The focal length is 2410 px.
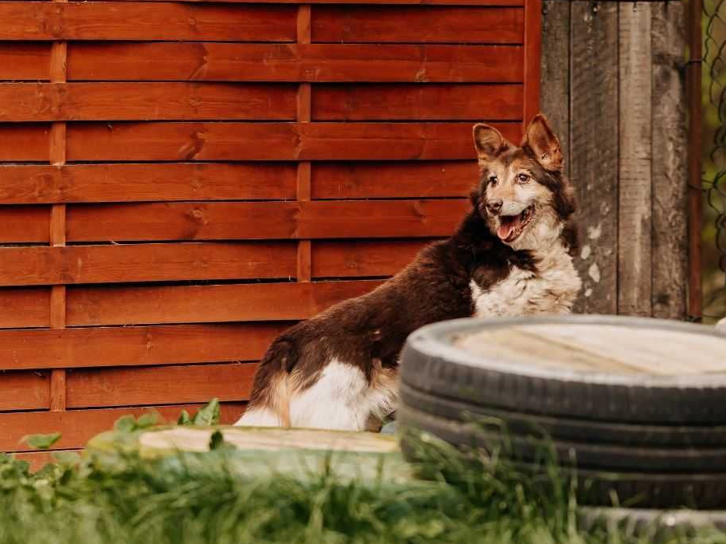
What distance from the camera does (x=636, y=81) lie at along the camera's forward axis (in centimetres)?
1078

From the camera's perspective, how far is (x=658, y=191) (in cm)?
1087

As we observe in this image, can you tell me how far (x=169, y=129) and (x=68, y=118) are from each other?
0.46m

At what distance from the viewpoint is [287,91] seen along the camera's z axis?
33.0 ft

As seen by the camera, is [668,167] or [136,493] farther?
[668,167]

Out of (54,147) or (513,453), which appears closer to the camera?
(513,453)

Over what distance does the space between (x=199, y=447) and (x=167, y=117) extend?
3585mm

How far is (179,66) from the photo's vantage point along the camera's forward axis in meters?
9.81

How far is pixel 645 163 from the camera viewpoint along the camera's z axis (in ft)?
35.6

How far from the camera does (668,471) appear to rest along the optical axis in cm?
530

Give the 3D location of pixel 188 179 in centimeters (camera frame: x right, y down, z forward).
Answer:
(-72, -38, 991)

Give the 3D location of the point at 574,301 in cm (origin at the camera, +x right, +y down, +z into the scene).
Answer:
(96, 14, 1086)

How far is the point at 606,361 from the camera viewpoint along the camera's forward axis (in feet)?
19.1

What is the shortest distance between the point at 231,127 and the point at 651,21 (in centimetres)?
207

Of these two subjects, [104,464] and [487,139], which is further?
[487,139]

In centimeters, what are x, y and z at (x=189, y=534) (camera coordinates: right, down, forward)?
(-37, 55, 509)

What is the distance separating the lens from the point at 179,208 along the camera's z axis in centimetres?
991

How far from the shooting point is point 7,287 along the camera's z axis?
9.67 meters

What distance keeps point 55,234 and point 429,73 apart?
1.75 metres

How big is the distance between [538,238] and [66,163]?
2001 millimetres

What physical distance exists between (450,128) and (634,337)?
4127 mm
